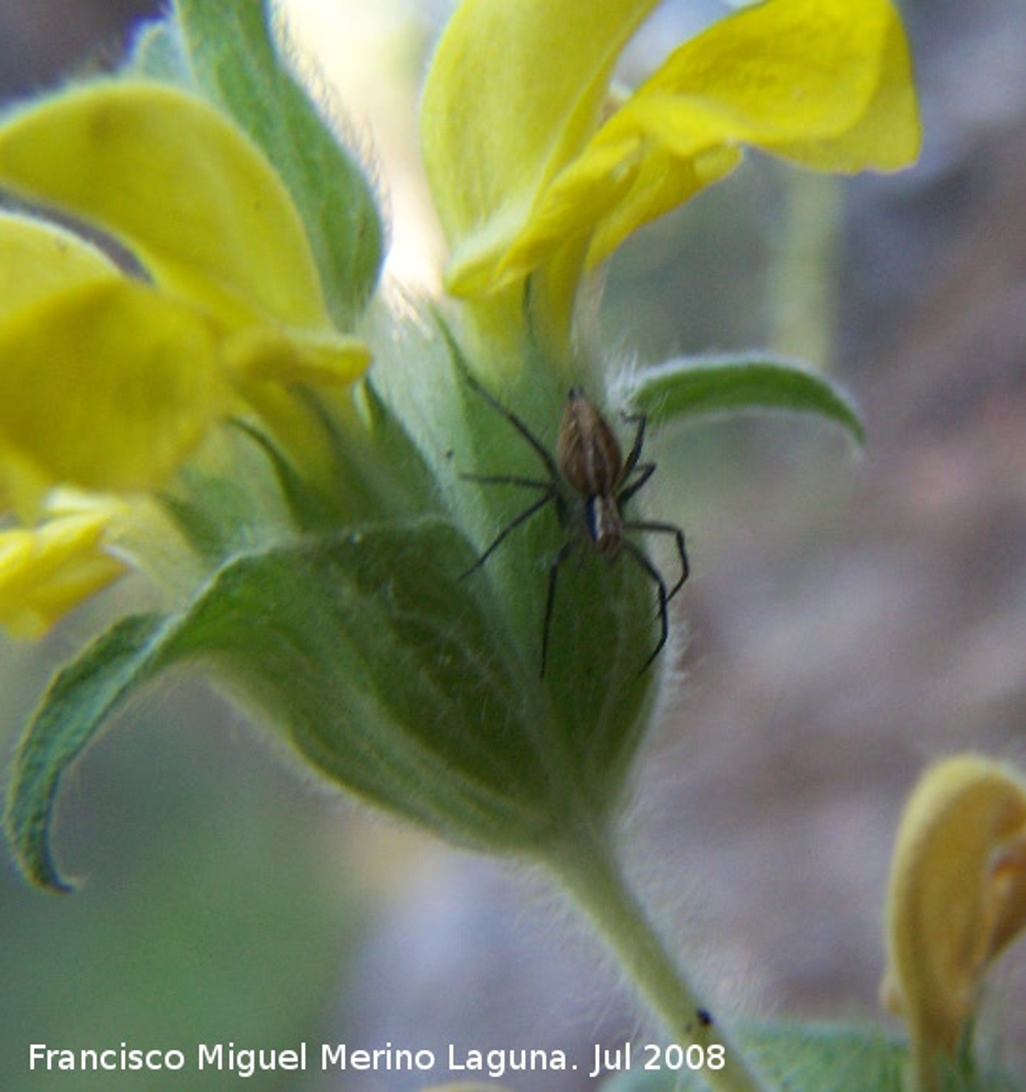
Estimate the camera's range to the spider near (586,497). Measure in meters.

Roughly 0.099 m.

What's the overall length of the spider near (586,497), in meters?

Roughly 0.018 m.

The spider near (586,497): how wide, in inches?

Roughly 0.5 in.

